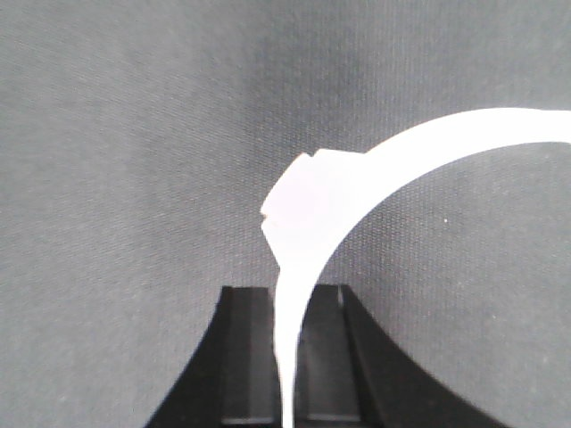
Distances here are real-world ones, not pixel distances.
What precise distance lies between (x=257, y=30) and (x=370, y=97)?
67 mm

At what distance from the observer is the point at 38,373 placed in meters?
0.23

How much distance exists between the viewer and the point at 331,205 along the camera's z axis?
0.346 ft

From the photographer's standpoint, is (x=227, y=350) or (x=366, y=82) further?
(x=366, y=82)

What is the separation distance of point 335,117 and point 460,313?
0.390ft

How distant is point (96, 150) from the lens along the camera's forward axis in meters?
0.23

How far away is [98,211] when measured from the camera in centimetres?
22.9

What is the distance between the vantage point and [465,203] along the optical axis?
0.740 feet

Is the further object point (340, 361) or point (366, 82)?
point (366, 82)

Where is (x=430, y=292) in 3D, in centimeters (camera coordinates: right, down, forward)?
(7.5, 4.7, 22.7)

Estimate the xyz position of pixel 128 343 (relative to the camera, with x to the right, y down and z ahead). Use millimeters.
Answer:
(-81, 75, 230)

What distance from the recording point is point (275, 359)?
9.4cm

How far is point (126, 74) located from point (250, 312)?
6.65 inches

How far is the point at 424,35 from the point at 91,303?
0.22m

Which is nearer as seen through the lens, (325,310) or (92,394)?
(325,310)

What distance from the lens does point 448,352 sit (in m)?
0.23

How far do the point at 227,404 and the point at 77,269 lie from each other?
181 millimetres

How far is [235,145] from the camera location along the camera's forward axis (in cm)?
22.7

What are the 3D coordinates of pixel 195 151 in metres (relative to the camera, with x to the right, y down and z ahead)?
(-0.046, -0.025, 0.228)

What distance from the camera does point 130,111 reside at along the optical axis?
0.23m

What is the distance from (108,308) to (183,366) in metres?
0.05
